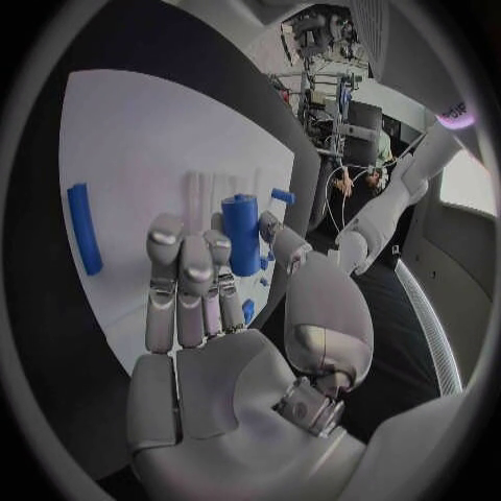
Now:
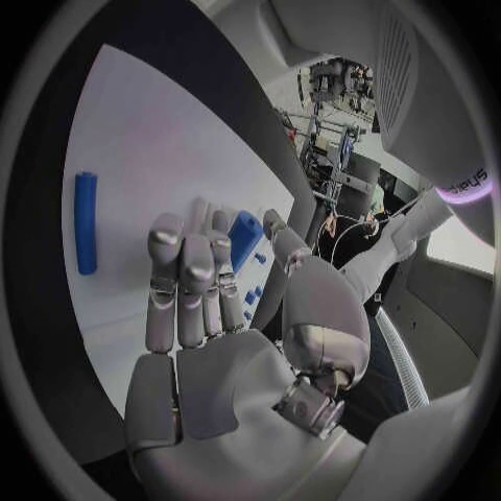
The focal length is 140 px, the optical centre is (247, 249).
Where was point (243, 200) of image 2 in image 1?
[240, 166]
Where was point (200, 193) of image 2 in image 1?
[191, 167]
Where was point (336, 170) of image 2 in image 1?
[337, 122]
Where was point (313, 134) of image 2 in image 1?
[307, 90]
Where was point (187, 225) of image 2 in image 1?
[185, 204]
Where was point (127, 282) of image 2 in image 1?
[136, 274]
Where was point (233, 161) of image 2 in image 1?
[221, 128]
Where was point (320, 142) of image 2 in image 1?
[316, 97]
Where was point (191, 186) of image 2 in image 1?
[182, 163]
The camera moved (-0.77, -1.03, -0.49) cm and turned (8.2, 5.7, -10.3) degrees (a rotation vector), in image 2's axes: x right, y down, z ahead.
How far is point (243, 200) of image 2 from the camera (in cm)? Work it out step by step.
Same point in image 1: (240, 166)
Lens distortion: too large to triangulate
Estimated depth ≈ 18.2 cm
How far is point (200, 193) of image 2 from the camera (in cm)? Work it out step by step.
Same point in image 1: (191, 167)
Lens distortion: too large to triangulate
Estimated depth ≈ 12.8 cm
